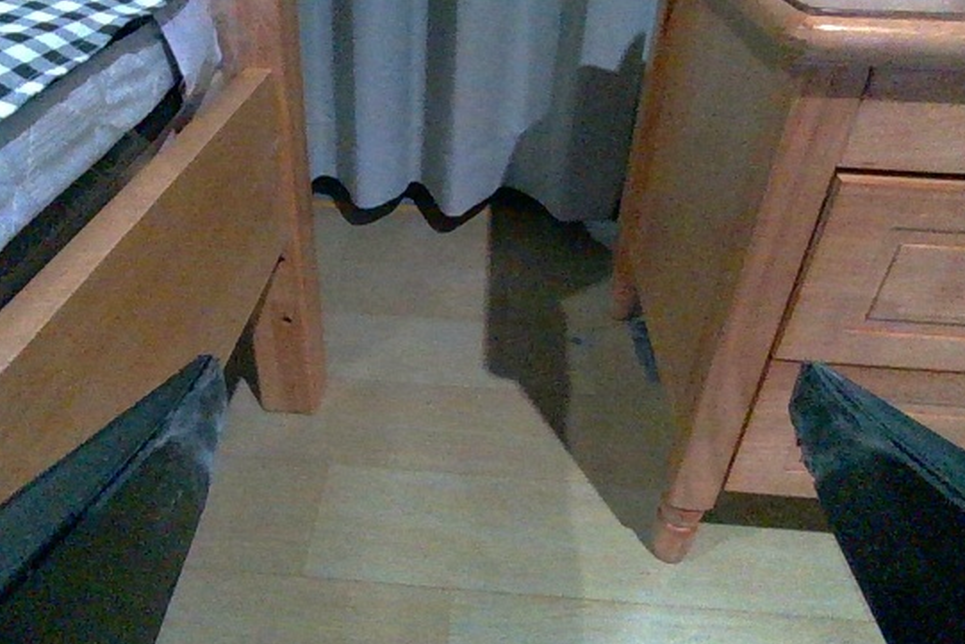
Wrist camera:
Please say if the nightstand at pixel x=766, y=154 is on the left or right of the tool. I'm going with right.
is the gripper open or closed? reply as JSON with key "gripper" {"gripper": "open"}
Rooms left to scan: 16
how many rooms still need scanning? 16 rooms
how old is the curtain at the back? The photo doesn't show how old the curtain is, so I can't tell.
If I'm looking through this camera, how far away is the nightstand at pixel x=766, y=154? Around 430mm.
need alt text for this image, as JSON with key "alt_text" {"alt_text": "Gripper view of a light floor between a wooden bed frame and a wooden cabinet with drawers, with a grey curtain behind"}
